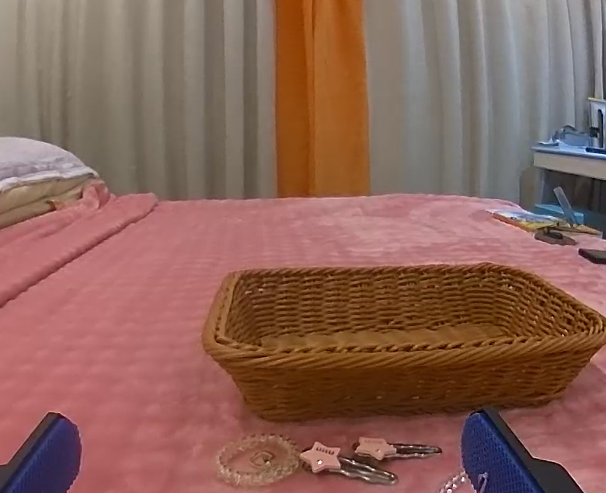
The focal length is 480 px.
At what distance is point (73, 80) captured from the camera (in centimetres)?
194.6

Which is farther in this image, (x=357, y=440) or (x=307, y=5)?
(x=307, y=5)

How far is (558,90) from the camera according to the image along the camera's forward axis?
2107 mm

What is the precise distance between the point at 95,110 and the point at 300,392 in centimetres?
208.5

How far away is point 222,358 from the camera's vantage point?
0.873ft

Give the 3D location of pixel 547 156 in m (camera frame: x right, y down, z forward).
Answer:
(1.137, -0.431, 1.998)

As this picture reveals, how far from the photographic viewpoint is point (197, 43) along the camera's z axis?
193.8 cm

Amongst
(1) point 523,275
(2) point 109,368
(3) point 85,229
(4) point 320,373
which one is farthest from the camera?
(3) point 85,229

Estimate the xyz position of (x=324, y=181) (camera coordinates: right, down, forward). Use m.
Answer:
(0.095, -0.286, 2.095)

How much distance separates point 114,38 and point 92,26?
14.6cm

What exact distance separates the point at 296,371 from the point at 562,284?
490mm

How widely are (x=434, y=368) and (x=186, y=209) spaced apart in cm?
112.6

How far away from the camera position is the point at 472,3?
1.997 meters

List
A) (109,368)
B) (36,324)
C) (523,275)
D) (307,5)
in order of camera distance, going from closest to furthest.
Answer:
(109,368) → (523,275) → (36,324) → (307,5)

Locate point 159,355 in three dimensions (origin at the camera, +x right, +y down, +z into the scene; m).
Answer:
(-0.125, 0.095, 0.399)

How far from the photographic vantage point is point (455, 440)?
0.272 m

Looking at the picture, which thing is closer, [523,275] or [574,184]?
[523,275]

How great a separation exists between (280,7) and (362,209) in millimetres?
1222

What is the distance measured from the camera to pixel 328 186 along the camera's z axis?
2.104 meters

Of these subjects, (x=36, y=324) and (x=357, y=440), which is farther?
(x=36, y=324)

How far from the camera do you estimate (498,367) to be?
280mm

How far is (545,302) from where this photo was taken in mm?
377

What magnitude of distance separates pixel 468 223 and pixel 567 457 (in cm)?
83.8
